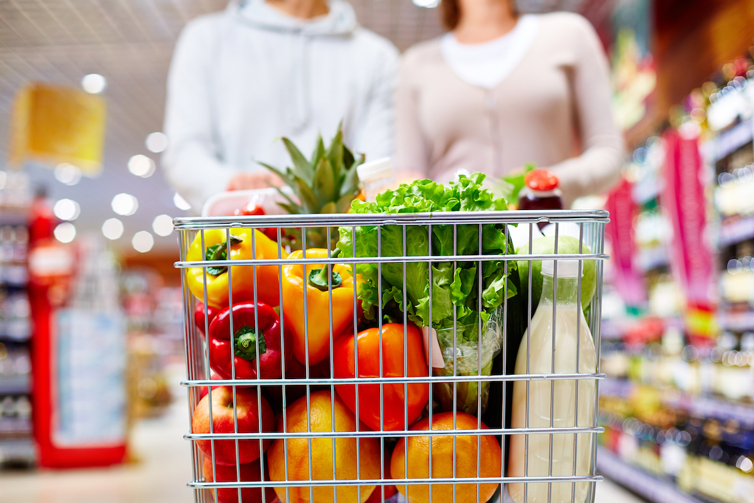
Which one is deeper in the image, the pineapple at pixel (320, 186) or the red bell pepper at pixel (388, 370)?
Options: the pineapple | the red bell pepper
the pineapple
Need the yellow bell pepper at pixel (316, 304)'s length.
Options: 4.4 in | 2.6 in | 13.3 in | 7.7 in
4.4 in
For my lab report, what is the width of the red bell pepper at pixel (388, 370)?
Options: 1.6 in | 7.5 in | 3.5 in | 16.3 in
3.5 in
